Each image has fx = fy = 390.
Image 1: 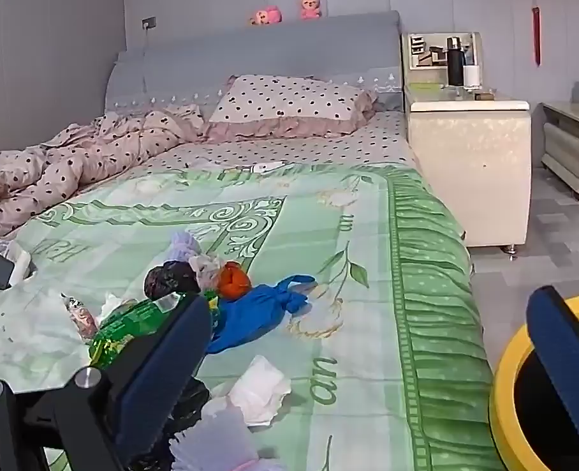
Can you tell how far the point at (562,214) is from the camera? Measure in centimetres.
158
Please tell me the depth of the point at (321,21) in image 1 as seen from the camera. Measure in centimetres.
210
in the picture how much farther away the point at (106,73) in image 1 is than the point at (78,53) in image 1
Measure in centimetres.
32
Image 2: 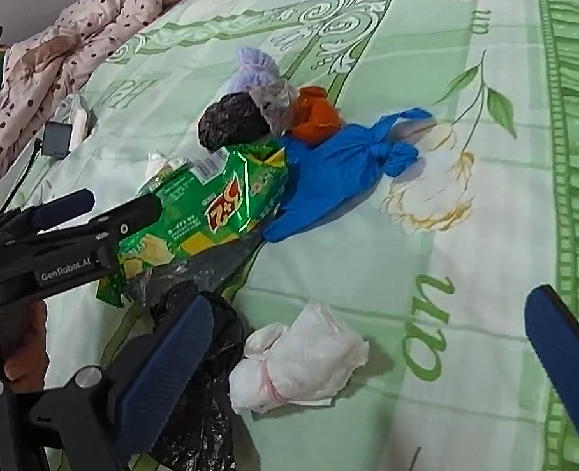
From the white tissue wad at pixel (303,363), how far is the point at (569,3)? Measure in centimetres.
48
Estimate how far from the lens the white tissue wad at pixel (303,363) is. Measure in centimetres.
19
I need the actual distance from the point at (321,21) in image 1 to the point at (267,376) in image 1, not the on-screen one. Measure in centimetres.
227
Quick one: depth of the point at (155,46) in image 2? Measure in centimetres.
74
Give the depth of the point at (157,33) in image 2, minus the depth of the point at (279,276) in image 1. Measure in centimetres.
21
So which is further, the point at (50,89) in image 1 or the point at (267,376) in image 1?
point at (50,89) in image 1
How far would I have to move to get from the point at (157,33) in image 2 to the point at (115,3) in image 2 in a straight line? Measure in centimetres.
63
